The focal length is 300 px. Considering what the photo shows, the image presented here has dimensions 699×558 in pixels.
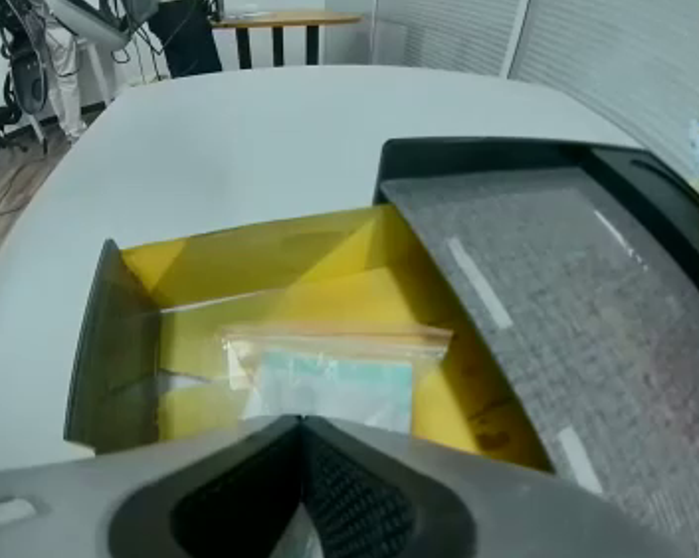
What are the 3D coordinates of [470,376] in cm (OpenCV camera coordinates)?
(5.6, 4.4, 13.3)

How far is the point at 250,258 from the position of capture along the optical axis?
0.131 meters

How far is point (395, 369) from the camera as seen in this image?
0.462ft

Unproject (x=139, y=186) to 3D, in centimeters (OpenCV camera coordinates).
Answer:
(-17.3, -7.8, 20.6)

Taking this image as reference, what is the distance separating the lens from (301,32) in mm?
2229

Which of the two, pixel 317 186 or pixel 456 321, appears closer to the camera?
pixel 456 321

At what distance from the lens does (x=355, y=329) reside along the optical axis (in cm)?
14.4

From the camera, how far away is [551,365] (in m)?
0.080

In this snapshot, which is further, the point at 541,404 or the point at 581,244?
the point at 581,244

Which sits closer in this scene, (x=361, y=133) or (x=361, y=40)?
(x=361, y=133)

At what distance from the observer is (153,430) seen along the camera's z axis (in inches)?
3.95

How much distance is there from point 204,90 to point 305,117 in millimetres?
202

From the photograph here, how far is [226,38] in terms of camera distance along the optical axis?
1988 mm

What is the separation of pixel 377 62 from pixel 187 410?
204.0 cm

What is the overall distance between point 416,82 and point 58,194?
0.532 meters

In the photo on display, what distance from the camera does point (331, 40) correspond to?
83.75 inches

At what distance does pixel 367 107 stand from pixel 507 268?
32.1cm
